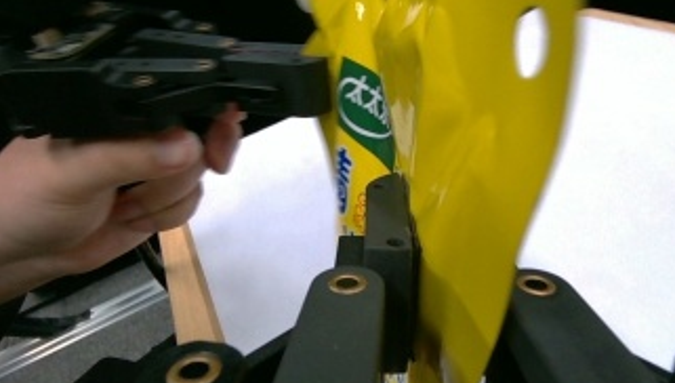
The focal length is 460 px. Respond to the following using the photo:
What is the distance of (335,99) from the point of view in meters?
0.167

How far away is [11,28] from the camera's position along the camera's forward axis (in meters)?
0.178

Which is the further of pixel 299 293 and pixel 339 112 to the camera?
pixel 299 293

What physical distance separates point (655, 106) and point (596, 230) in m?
0.155

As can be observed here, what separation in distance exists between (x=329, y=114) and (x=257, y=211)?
0.751 ft

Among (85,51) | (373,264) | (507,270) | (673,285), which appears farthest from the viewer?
(673,285)

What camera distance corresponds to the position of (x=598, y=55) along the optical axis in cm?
43.5

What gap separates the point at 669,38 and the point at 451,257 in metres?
0.497

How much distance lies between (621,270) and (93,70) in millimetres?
269

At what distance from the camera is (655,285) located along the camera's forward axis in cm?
23.0

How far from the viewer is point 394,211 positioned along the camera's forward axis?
0.307 feet

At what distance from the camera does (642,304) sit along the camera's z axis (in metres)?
0.224

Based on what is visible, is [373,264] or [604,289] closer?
[373,264]

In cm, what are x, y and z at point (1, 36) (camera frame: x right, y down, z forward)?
(-12.3, -5.7, 17.9)

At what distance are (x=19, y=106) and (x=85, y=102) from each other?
0.023 metres

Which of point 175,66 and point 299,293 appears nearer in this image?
point 175,66

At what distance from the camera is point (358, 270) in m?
0.074

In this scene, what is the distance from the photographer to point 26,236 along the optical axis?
8.62 inches

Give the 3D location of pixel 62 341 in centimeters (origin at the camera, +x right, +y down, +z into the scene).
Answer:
(-71.1, 39.1, 123.9)

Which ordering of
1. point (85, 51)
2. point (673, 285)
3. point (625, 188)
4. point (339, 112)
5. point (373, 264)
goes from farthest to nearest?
1. point (625, 188)
2. point (673, 285)
3. point (85, 51)
4. point (339, 112)
5. point (373, 264)

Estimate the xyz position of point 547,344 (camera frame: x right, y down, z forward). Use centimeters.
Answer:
(2.8, 2.0, 5.8)

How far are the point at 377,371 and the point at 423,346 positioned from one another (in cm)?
3.2

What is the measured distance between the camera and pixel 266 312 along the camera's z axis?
0.300 m
